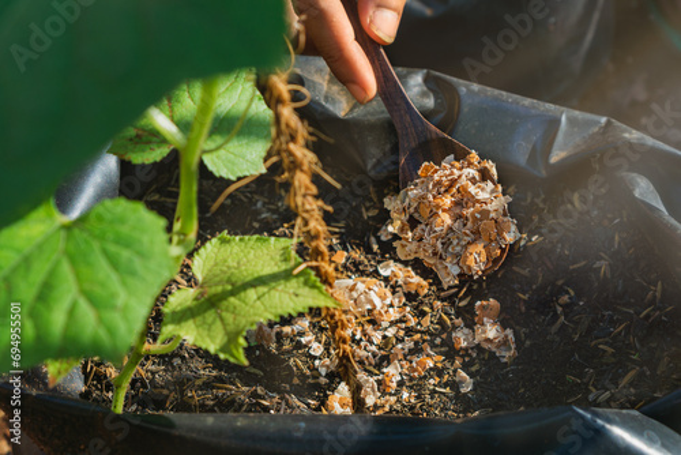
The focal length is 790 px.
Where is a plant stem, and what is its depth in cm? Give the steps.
Position in the image: (192, 172)
Edge pixels: (179, 256), (210, 78)
Apparent span = √((210 − 179)² + (256 − 78)²) = 181 px
Actual span ≈ 7.6 cm
Depth = focal length × actual span / apparent span = 790 × 7.6 / 181 = 33.2 cm
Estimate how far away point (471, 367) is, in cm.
52.3
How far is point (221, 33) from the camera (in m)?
0.263
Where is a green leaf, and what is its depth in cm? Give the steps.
Position in the image: (240, 293)
Edge pixels: (161, 330), (309, 270)
Apparent span = √((309 − 161)² + (330 − 270)²) = 160 px
Actual span ≈ 7.5 cm
Depth = focal length × actual span / apparent span = 790 × 7.5 / 160 = 37.0 cm
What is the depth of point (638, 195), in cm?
54.5
